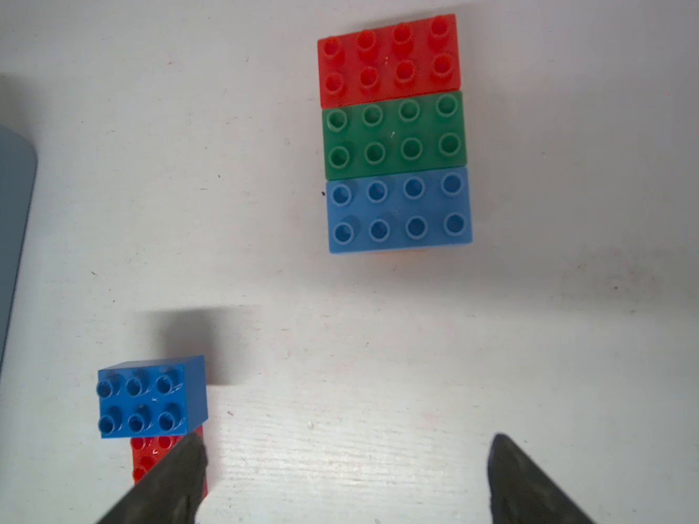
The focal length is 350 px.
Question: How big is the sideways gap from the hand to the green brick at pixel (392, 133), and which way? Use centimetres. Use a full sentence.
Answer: Compared with the fingertips, the green brick at pixel (392, 133) sits off to the side by 2.3 cm right.

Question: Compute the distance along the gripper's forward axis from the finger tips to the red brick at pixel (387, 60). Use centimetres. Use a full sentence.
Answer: Along the gripper's pointing direction, the red brick at pixel (387, 60) lies ahead of the fingertips by 11.9 cm.

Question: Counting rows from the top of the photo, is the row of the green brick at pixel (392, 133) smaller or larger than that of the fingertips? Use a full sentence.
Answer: The row number is smaller for the green brick at pixel (392, 133).

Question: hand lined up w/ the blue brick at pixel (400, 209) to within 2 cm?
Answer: no

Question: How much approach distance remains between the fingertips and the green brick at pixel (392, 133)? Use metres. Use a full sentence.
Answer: Projected onto the approach axis, the distance from the fingertips to the green brick at pixel (392, 133) comes to 0.102 m.

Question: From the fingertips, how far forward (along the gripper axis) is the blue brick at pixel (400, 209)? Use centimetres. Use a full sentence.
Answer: The forward offset of the blue brick at pixel (400, 209) from the gripper's fingertips along the gripper's axis is 8.6 cm.

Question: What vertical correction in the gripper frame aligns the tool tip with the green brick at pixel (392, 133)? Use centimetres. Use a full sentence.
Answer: The gripper's vertical error to the green brick at pixel (392, 133), expressed in its own frame, is 6.2 cm up.

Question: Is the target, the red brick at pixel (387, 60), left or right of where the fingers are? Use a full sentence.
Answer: The red brick at pixel (387, 60) is positioned to the gripper's right.

